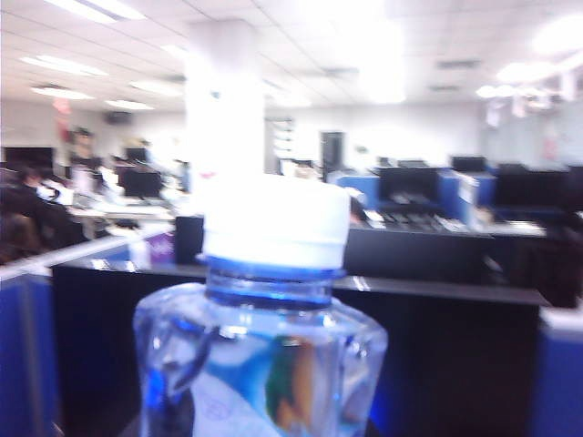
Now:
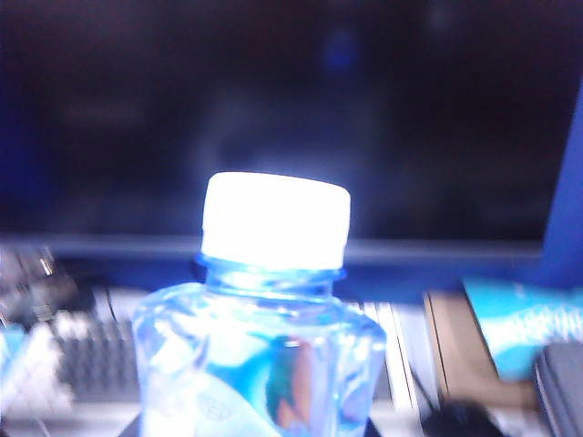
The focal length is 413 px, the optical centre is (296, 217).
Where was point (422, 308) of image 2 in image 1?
out of view
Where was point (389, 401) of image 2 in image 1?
out of view
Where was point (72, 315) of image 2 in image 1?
out of view
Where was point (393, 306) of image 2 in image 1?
out of view
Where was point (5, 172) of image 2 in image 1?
out of view
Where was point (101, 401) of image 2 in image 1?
out of view
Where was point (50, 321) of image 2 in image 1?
out of view
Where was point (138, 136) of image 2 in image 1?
out of view
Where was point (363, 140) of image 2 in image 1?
out of view
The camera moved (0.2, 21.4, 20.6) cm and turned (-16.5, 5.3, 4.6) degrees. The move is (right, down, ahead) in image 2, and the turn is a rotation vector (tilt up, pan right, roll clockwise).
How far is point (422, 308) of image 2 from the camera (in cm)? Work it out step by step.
In image 1: out of view, so can't triangulate
Estimated depth ~ 60.5 cm
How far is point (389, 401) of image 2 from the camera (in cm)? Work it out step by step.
In image 1: out of view, so can't triangulate
Estimated depth ~ 42.6 cm
